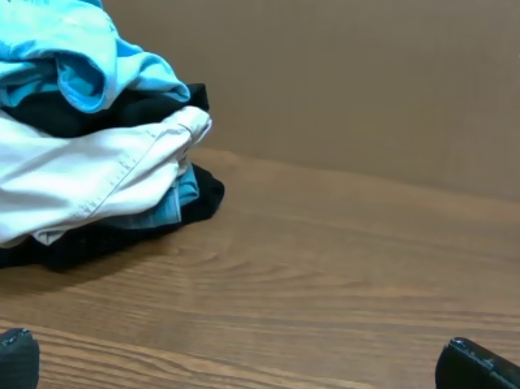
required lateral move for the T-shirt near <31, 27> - left
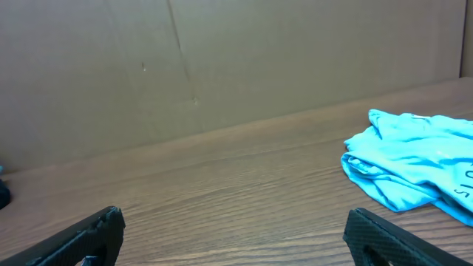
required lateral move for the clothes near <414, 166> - right
